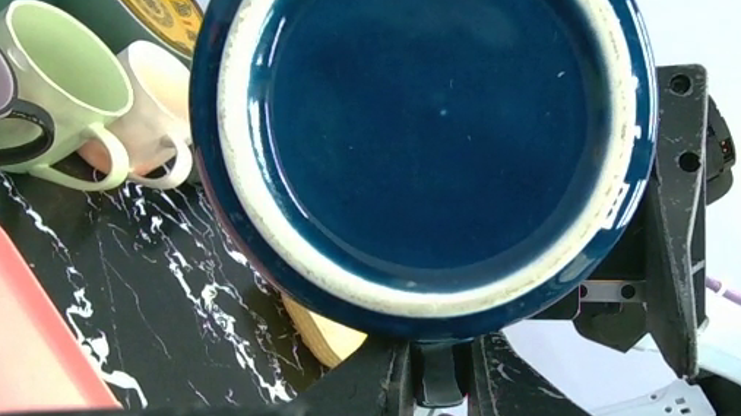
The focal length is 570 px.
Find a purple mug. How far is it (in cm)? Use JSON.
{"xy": [3, 102], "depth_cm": 30.9}
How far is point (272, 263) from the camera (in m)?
0.099
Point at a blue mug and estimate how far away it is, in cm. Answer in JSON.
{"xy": [426, 95], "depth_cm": 10.0}
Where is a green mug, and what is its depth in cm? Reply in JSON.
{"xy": [65, 69], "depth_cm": 41.3}
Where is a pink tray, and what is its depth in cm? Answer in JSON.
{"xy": [35, 368], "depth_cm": 33.5}
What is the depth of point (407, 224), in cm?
10.3
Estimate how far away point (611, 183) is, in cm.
10.1
